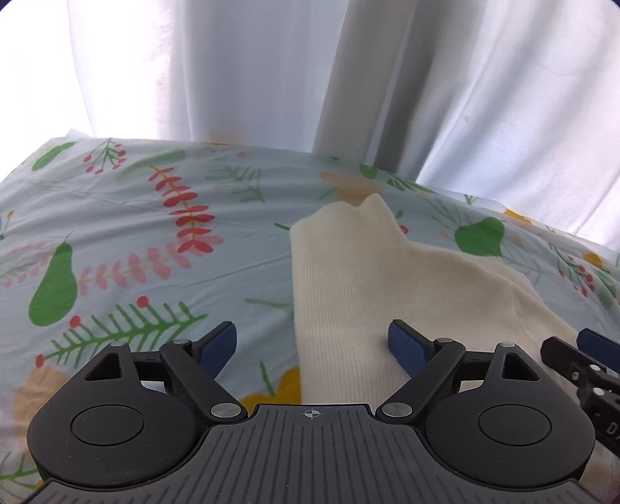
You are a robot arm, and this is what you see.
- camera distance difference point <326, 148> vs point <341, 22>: 12 cm
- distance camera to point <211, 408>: 6 cm
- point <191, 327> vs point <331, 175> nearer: point <191, 327>
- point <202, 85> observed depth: 28 cm
